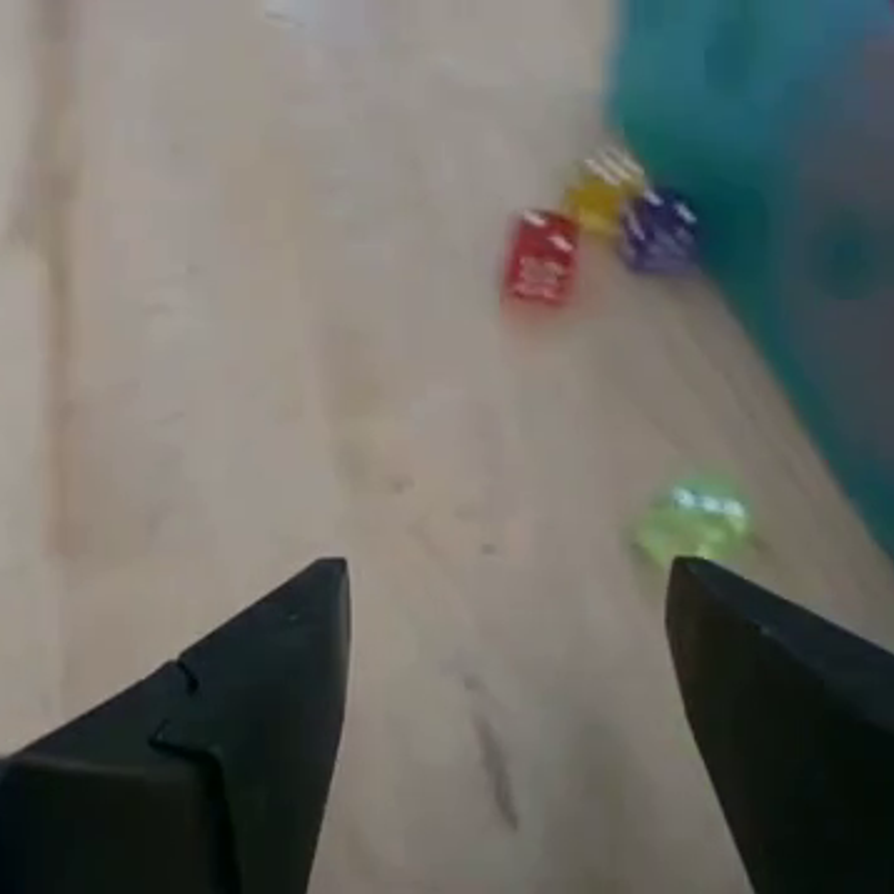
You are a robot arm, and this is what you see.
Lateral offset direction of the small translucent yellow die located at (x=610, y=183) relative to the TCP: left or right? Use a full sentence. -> To grasp the small translucent yellow die located at (x=610, y=183), the jaws have to slide right.
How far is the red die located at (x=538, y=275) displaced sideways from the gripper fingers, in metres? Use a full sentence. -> The side offset from the fingertips to the red die located at (x=538, y=275) works out to 0.012 m right.
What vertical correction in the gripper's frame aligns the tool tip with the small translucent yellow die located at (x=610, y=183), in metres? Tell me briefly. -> Go 0.050 m up.
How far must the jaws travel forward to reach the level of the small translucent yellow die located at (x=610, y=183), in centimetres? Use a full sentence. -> The fingertips would draw level with the small translucent yellow die located at (x=610, y=183) after a forward move of 10.3 cm.
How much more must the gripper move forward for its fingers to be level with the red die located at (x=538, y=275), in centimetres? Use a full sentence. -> Looking down the gripper's axis, the fingertips are behind the red die located at (x=538, y=275) by 7.9 cm.
